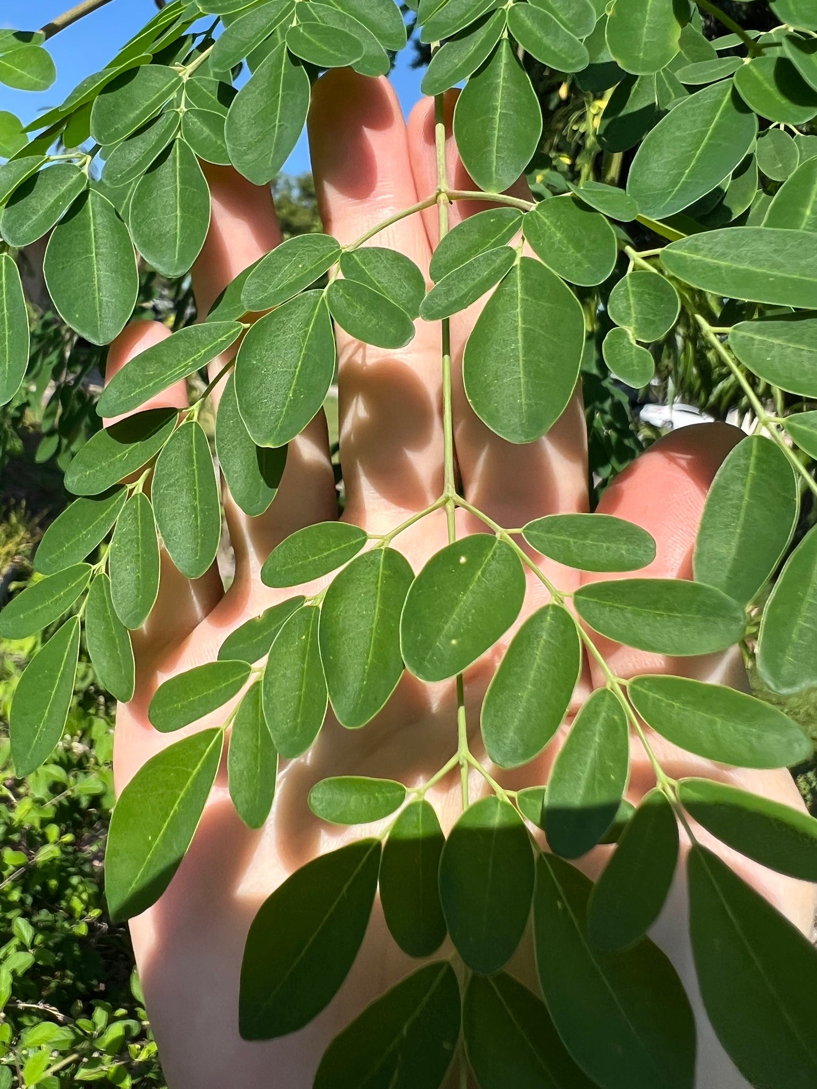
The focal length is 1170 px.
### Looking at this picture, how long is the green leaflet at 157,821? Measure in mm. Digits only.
34

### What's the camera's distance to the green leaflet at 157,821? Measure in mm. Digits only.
190

